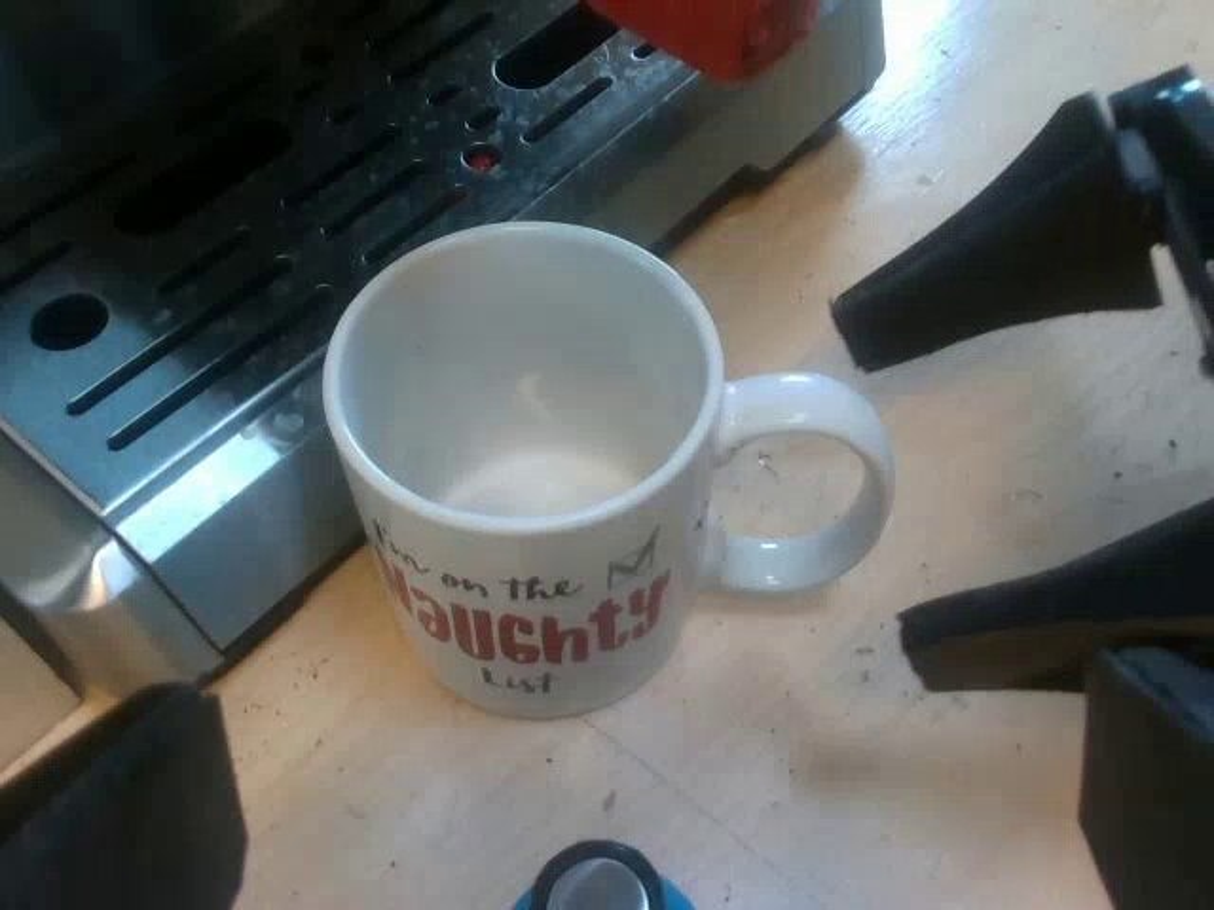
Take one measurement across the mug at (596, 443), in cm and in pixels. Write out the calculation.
Real size ≈ 10.5 cm
Edge pixels: (475, 227), (689, 610)
Size in pixels = √((689 − 475)² + (610 − 227)²) = 439 px
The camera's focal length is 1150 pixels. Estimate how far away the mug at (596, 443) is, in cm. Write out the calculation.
Depth = focal length × real size / size in pixels = 1150 × 10.5 / 439 = 27.5 cm
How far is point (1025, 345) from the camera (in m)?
0.358
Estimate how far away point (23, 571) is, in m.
0.250
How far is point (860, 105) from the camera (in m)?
0.420
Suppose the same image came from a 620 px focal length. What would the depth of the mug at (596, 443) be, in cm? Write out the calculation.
Depth = focal length × real size / size in pixels = 620 × 10.5 / 439 = 14.8 cm
